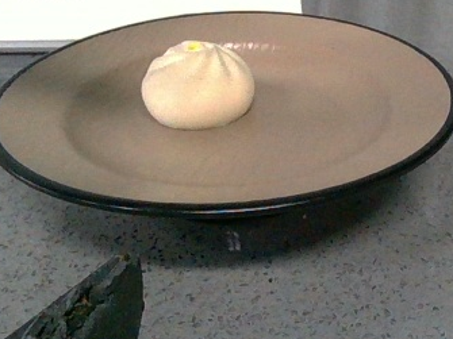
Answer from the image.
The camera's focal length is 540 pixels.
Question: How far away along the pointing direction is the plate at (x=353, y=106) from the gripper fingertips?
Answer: Something like 19.2 centimetres.

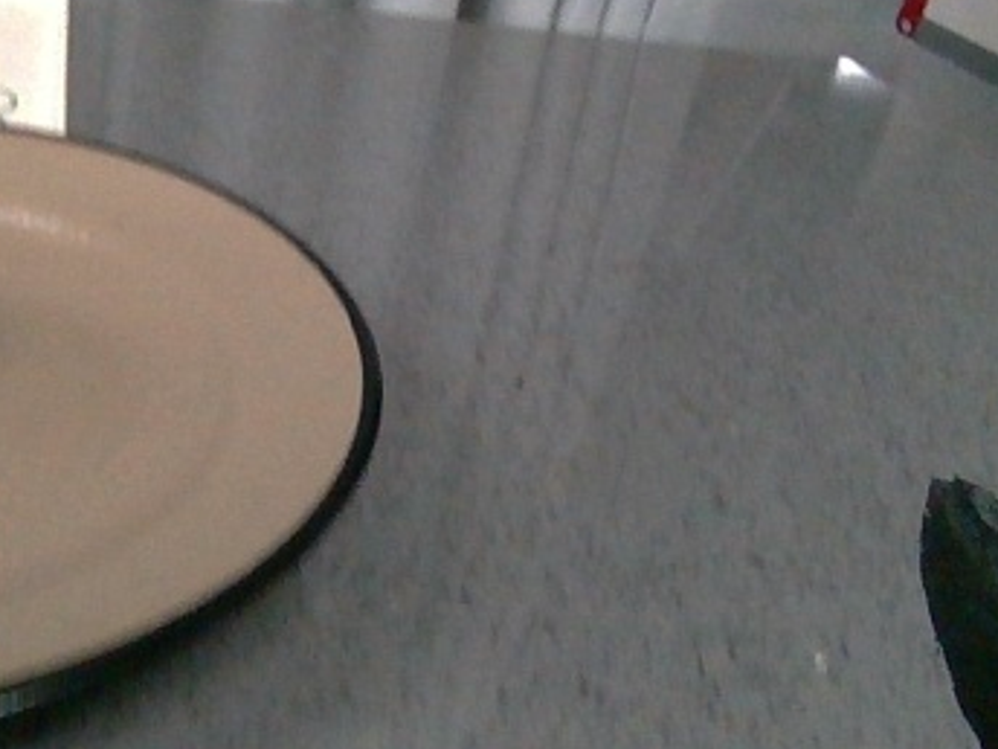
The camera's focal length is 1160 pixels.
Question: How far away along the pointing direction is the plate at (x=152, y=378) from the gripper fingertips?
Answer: Something like 15.4 centimetres.

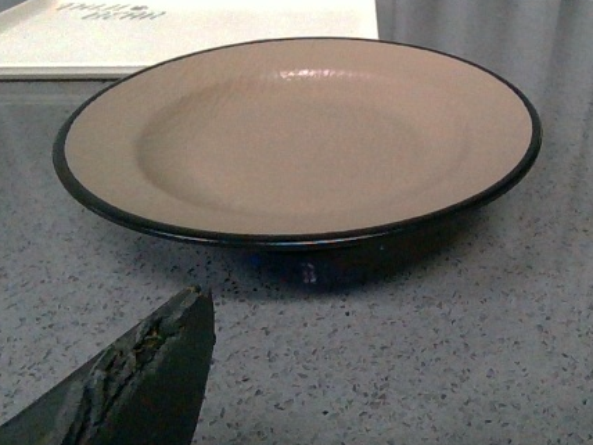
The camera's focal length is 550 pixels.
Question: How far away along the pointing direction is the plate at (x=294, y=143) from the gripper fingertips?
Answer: Something like 18.9 centimetres.

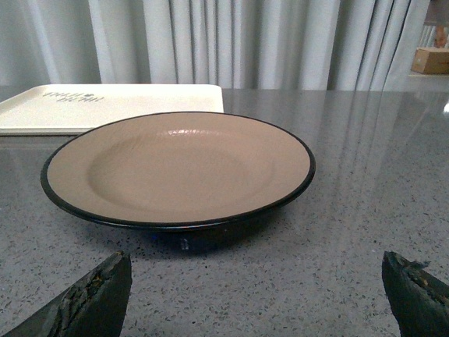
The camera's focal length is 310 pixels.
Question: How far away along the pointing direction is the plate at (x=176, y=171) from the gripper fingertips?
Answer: Something like 18.9 centimetres.

